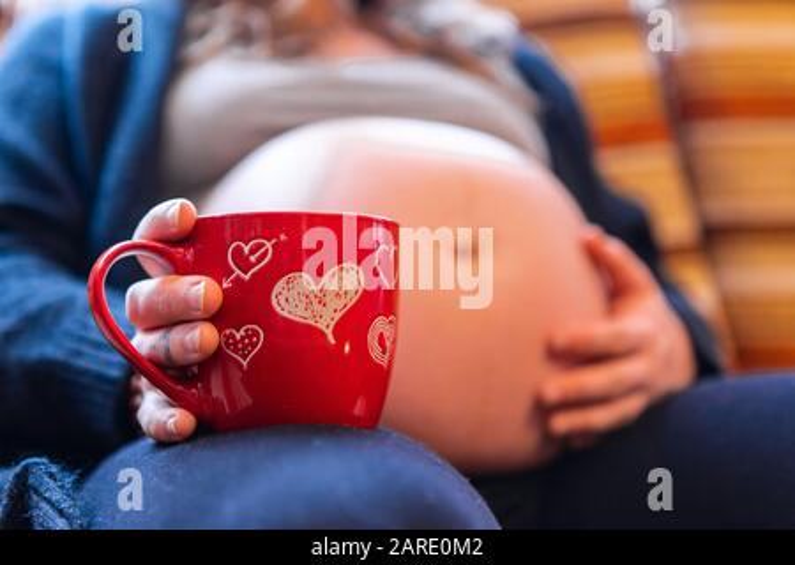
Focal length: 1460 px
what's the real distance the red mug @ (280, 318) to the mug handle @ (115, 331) I get 6.7 cm.
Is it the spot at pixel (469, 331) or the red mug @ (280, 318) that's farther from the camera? It would be the spot at pixel (469, 331).
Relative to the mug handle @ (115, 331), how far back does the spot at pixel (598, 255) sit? About 28.8 cm.
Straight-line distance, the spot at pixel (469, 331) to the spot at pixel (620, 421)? Approximately 10.7 cm.
